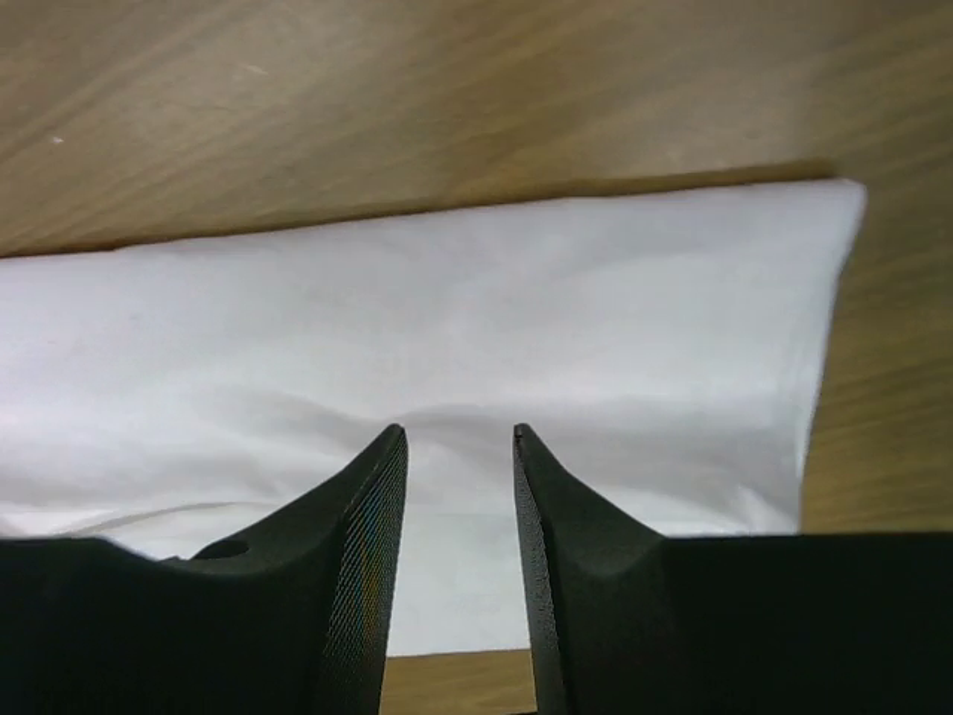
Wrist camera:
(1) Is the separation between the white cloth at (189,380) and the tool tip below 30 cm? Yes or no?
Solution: yes
